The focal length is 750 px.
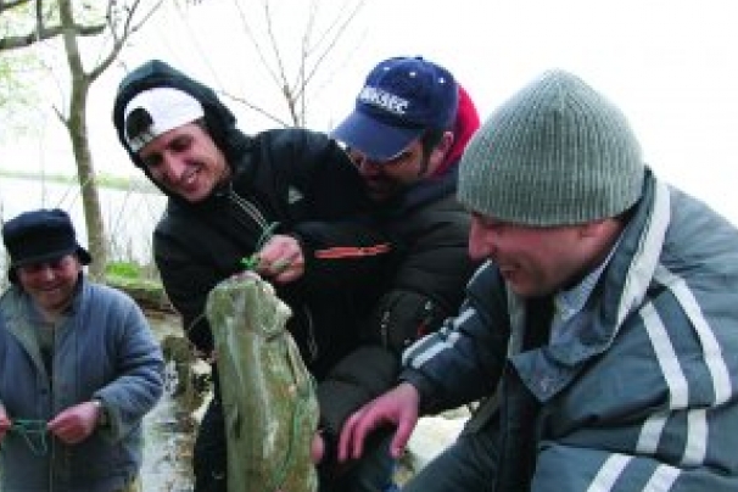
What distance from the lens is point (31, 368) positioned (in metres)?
3.34

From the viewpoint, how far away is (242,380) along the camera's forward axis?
6.32ft

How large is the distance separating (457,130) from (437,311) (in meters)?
0.67

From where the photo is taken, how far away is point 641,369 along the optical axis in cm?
145

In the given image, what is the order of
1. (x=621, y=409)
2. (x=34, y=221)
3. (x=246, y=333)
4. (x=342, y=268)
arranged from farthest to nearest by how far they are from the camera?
(x=34, y=221)
(x=342, y=268)
(x=246, y=333)
(x=621, y=409)

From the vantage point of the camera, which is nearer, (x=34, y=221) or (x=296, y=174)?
(x=296, y=174)

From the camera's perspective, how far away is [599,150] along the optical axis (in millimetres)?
1619

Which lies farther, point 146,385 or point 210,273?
point 146,385

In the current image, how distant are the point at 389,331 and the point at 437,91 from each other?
31.9 inches

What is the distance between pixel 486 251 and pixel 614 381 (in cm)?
43

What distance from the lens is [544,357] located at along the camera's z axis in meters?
1.69

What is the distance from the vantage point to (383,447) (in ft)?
8.07

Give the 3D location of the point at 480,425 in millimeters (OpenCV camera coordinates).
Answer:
(351, 569, 2368)

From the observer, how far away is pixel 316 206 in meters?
2.63

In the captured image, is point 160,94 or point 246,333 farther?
point 160,94

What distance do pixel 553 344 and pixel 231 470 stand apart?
0.95 meters

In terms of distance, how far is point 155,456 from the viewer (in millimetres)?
6480

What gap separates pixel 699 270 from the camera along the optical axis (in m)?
1.54

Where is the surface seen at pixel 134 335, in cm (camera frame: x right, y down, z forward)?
(-114, 44, 354)

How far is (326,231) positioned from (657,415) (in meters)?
1.26

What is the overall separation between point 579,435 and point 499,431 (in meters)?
0.71

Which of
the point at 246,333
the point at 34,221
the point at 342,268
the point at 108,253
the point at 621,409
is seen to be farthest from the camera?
the point at 108,253

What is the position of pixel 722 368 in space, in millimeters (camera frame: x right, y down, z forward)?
(630, 221, 1381)
